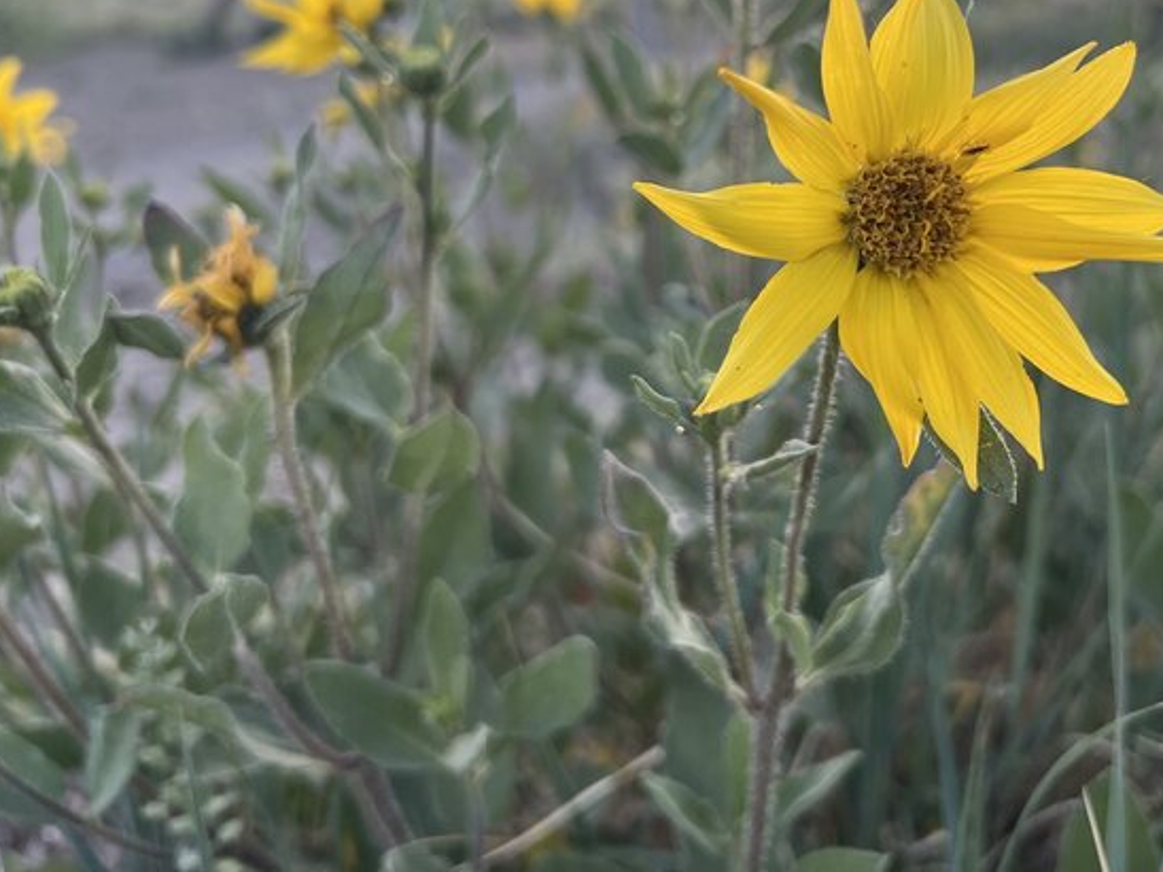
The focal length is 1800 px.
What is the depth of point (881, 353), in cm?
21.6
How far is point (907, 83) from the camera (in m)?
0.22
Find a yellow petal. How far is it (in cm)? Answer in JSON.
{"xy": [1068, 240], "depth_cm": 21.8}
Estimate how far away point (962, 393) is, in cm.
21.6
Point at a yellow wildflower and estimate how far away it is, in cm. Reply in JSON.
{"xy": [928, 225], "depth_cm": 22.3}
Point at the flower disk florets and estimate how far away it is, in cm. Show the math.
Position in the image: (907, 213)
Edges: (849, 238), (964, 187)
Size in pixels = sqrt((964 - 849)^2 + (238 - 187)^2) = 126 px
Actual size: about 1.6 cm
Depth = focal length * actual size / size in pixels = 1800 * 1.6 / 126 = 22.9 cm
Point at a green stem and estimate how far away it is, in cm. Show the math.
Position in the image: (302, 491)
Edges: (272, 338), (340, 656)
Size in pixels = sqrt((340 - 272)^2 + (656 - 338)^2) = 325 px
Actual size: about 4.9 cm
Depth = focal length * actual size / size in pixels = 1800 * 4.9 / 325 = 27.1 cm
